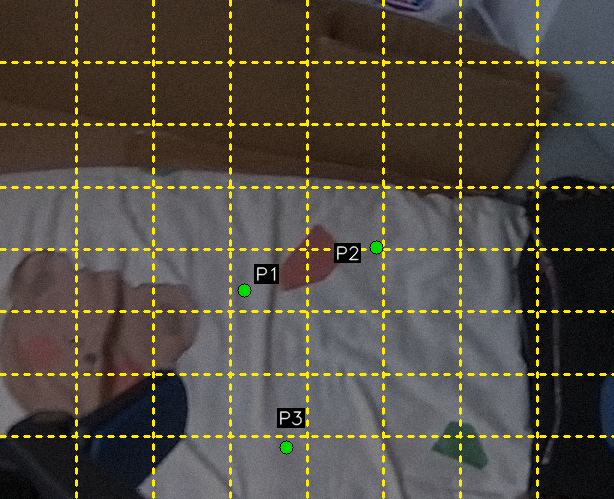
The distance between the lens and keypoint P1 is 61.1 centimetres.
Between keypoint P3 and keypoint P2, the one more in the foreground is keypoint P3.
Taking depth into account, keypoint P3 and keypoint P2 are 21.6 centimetres apart.
